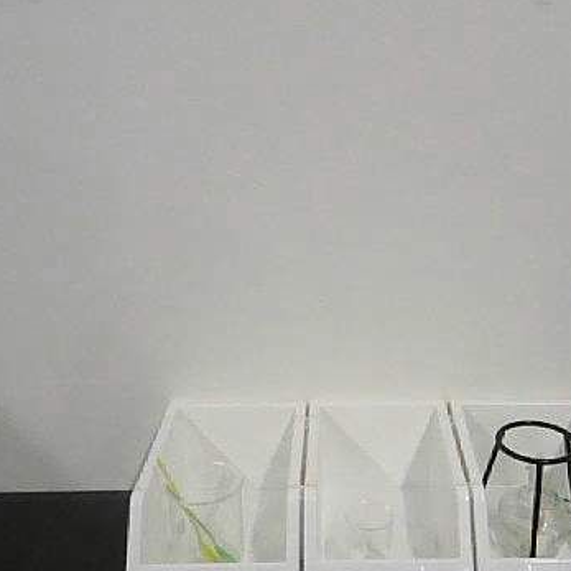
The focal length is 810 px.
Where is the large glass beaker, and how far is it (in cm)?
(199, 499), 93.2 cm
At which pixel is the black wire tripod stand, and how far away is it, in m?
(499, 446), 0.917 m
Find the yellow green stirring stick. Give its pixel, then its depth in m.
(213, 552), 0.826 m
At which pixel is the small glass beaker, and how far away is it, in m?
(369, 524), 0.880 m
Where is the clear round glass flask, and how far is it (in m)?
(555, 524), 0.885 m
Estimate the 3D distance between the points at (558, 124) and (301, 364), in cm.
36.4
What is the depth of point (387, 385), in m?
0.91
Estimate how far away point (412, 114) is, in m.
0.79
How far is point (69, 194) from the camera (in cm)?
82.0
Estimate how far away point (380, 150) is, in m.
0.80
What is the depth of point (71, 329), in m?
0.87
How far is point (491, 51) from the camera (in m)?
0.77
